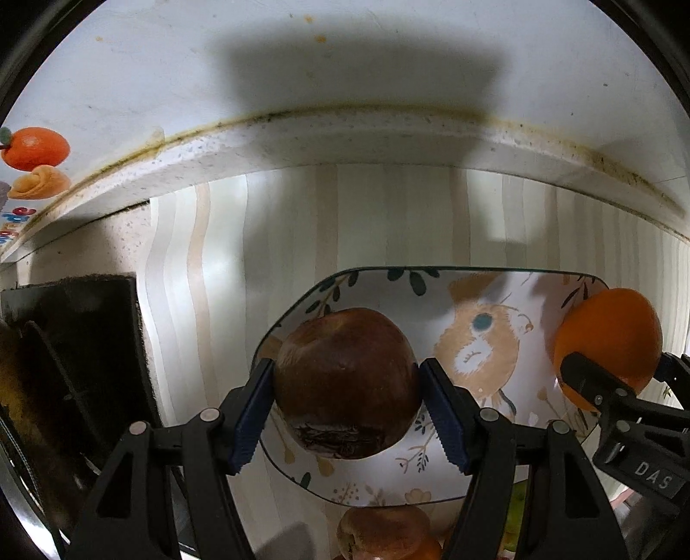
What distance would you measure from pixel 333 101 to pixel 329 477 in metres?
0.213

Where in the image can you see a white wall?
(345, 56)

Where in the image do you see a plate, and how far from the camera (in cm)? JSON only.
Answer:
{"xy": [535, 297], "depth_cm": 13.3}

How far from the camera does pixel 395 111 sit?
103mm

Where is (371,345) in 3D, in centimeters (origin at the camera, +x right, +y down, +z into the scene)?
(0.9, 1.9, 9.1)

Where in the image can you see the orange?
[608,340]

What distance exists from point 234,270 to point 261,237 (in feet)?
0.089

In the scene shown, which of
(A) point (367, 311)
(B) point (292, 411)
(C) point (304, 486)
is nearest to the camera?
(B) point (292, 411)

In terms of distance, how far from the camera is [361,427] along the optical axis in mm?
82

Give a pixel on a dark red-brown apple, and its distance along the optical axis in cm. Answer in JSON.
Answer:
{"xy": [345, 384], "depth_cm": 8.3}

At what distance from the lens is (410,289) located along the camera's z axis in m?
0.130

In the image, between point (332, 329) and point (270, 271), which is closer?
point (332, 329)

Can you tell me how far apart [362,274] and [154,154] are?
14.2cm

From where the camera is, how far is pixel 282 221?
0.495ft

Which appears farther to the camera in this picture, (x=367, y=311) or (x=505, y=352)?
(x=505, y=352)

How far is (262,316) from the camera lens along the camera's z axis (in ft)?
0.510

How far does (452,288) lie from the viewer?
0.427 ft

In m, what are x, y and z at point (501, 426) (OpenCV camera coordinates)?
(0.047, 0.040, 0.062)

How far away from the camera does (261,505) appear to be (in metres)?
0.168

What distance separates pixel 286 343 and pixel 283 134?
0.098 metres

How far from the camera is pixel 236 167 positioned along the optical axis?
136 millimetres
